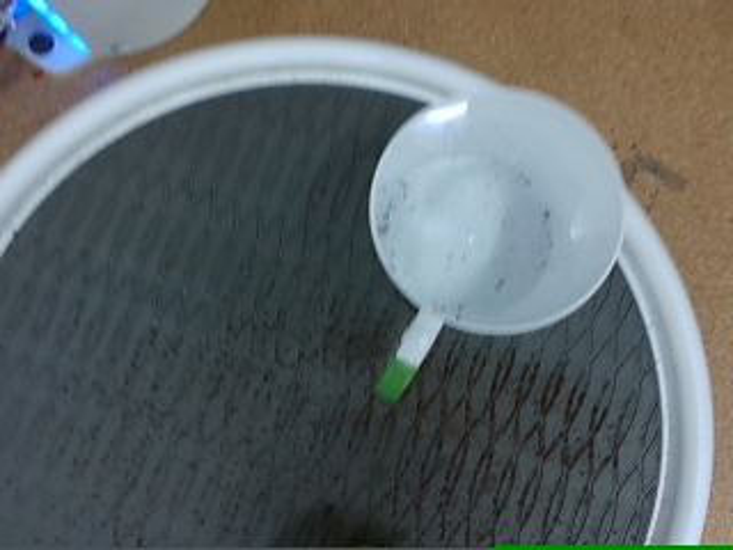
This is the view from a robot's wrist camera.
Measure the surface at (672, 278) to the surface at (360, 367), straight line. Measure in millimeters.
124 mm
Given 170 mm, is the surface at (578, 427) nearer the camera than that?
no
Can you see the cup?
yes
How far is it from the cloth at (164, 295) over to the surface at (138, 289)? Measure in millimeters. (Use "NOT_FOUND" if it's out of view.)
NOT_FOUND
